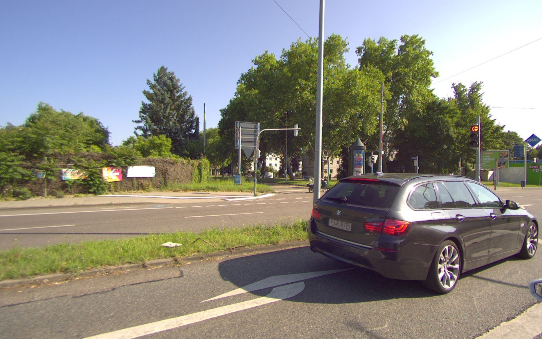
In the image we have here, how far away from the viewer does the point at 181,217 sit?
8.46 meters

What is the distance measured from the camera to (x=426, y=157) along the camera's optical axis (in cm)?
4559

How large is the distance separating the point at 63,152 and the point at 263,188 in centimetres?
1374

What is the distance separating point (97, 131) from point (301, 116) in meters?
25.7

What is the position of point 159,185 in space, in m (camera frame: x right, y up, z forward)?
(-8.17, -0.96, 19.96)

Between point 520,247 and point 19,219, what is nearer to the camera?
point 520,247

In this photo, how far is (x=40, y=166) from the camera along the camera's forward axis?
14202 mm

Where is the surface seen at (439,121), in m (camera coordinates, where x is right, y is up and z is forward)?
(26.61, 7.77, 44.55)

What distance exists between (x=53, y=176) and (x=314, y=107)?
14.7m

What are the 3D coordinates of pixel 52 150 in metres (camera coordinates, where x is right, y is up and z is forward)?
(-11.68, 1.04, 14.71)

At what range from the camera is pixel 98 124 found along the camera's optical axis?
3924 cm

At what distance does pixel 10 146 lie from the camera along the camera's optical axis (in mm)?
13607

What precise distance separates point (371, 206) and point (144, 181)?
18.4m

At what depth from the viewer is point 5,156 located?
13.2 metres

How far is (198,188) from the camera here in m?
20.9

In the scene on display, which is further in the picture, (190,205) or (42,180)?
(42,180)

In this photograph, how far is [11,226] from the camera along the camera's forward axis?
272 inches

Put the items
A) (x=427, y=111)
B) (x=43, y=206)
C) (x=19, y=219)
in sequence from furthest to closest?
(x=427, y=111), (x=43, y=206), (x=19, y=219)

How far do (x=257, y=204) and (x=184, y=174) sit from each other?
1248 cm

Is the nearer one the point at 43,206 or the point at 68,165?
the point at 43,206

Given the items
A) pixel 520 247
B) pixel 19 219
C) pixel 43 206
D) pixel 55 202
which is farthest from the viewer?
pixel 55 202

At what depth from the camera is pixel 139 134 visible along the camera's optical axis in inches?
1200

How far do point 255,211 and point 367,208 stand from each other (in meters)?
7.00
